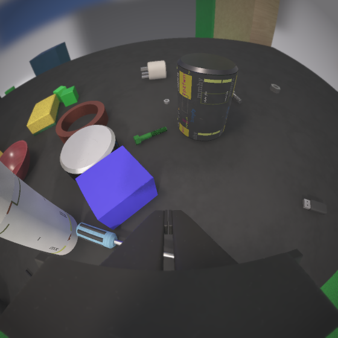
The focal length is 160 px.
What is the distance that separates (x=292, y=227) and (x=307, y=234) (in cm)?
2.9

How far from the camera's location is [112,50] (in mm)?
597

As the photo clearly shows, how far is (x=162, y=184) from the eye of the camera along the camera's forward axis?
195mm

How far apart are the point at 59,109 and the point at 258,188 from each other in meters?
0.44

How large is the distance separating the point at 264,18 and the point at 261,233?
122.0cm

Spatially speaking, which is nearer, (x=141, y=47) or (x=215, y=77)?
(x=215, y=77)

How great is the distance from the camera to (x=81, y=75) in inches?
17.04

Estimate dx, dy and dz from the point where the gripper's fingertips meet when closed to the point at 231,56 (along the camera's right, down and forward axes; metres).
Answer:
(0.236, -0.455, 0.354)

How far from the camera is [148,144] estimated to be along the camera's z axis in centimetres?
23.1

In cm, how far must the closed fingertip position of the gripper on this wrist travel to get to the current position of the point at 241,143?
17.1

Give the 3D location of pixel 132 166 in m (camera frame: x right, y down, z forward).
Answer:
(-0.036, -0.002, 0.160)

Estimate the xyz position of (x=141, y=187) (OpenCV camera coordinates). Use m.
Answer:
(-0.025, 0.017, 0.150)

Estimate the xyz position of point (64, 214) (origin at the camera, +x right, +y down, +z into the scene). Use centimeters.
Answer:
(-11.6, 5.1, 14.9)

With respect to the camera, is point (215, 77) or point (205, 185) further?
point (205, 185)

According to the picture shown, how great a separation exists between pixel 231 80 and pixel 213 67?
2.5cm

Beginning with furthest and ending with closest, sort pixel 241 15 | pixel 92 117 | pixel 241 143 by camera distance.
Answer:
pixel 241 15, pixel 92 117, pixel 241 143

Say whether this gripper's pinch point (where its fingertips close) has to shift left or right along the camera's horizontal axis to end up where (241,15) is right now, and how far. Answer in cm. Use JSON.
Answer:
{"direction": "right", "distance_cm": 48.7}

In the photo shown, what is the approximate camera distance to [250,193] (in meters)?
0.18

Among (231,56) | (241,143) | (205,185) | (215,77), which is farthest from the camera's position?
(231,56)

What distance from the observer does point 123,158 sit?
16.6 cm

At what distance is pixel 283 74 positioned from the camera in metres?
0.42

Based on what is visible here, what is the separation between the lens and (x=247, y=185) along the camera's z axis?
7.39 inches

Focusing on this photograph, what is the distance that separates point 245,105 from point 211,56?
15.6 cm

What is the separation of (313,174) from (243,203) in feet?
0.50

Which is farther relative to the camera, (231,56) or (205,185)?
(231,56)

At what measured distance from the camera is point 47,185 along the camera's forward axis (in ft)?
0.65
